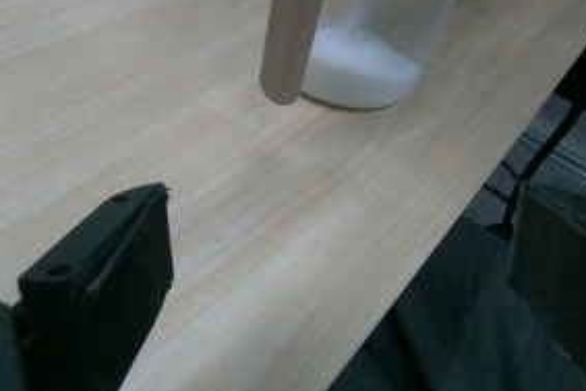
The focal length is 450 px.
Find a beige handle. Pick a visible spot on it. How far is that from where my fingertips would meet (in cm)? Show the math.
Where the fingertips would meet: at (344, 204), depth ≈ 11.4 cm
Beige handle: at (286, 48), depth ≈ 15.6 cm
Forward = object depth − fingertip depth = 15.6 − 11.4 = 4.2 cm
Right of the fingertips ≈ -1.6 cm
Down from the fingertips ≈ -5.1 cm
Distance = √(forward² + right² + down²) = √(4.2² + (-1.6)² + (-5.1)²) = 6.8 cm
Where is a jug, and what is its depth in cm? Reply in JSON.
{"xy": [350, 36], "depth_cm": 18.2}
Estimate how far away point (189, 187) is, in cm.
16.7
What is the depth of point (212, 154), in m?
0.180
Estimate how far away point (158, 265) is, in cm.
8.9
